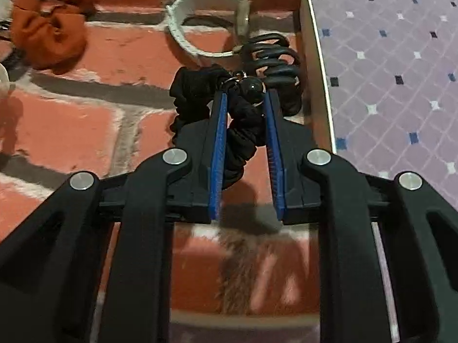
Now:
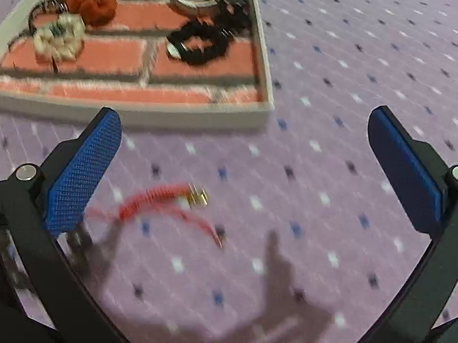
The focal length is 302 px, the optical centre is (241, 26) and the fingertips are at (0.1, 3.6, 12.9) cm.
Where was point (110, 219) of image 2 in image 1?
out of view
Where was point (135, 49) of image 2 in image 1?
[104, 127]
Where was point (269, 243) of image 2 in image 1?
out of view
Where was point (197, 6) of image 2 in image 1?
[203, 55]
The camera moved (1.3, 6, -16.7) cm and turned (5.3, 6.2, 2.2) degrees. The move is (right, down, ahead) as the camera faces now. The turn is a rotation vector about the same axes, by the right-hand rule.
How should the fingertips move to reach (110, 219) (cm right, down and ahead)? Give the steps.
Match in image 1: out of view, so can't triangulate
Depth ≈ 17.2 cm
Right of the camera ≈ -9.6 cm
Down from the camera ≈ 14.2 cm
Offset = (right, down, depth) - fingertips = (-9.6, 14.2, 17.2) - (0.1, 3.6, 12.9) = (-9.7, 10.6, 4.3) cm
If I closed now, would that point be between the fingertips? no
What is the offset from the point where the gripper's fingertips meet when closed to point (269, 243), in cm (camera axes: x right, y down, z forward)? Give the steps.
Match in image 1: out of view, so can't triangulate
Depth ≈ 16.7 cm
Right of the camera ≈ 1.9 cm
Down from the camera ≈ 14.9 cm
Offset = (right, down, depth) - fingertips = (1.9, 14.9, 16.7) - (0.1, 3.6, 12.9) = (1.8, 11.3, 3.8) cm
If I closed now, would that point be between the fingertips? no
